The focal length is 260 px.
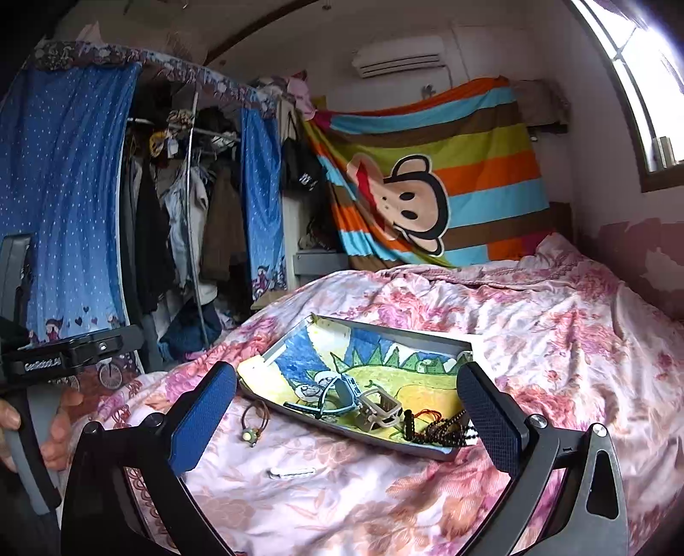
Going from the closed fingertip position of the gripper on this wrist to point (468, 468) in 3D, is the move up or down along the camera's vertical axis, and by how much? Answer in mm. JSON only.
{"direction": "down", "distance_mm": 172}

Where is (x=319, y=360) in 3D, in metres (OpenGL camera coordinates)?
(-0.046, -0.137, -0.486)

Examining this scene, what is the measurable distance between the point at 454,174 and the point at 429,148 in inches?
9.29

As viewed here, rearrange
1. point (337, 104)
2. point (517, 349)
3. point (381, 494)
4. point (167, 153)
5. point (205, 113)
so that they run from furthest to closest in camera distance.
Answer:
point (337, 104)
point (205, 113)
point (167, 153)
point (517, 349)
point (381, 494)

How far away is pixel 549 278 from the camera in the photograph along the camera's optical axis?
3.371 feet

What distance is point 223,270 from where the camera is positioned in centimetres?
110.8

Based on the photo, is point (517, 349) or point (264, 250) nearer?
point (517, 349)

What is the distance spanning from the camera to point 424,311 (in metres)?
0.808

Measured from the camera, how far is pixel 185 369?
0.448 meters

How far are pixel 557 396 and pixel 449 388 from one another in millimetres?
194

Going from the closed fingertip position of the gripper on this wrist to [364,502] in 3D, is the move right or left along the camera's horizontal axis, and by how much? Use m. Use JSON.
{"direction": "right", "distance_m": 0.022}

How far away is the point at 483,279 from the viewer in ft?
3.929

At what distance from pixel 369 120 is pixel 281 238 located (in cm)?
102.0

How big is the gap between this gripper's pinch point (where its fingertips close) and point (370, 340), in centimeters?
40.4

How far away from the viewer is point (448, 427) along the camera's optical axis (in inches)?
12.10

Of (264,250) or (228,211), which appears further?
(264,250)

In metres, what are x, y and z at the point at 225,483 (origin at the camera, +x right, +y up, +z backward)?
(-0.139, -0.229, -0.221)

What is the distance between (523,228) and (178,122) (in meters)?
1.986

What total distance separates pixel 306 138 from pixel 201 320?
1295 millimetres

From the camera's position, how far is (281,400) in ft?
1.275

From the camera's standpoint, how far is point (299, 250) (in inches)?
66.72

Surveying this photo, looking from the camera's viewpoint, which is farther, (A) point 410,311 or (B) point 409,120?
(B) point 409,120

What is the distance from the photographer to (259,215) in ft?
4.081

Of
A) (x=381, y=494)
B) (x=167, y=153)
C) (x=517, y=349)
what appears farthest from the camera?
(x=167, y=153)

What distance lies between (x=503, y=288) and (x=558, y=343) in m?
0.621

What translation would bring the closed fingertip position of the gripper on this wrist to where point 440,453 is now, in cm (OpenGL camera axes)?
(11.6, -16.4, -12.9)

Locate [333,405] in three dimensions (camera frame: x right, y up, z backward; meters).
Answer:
(-0.016, -0.181, -0.378)
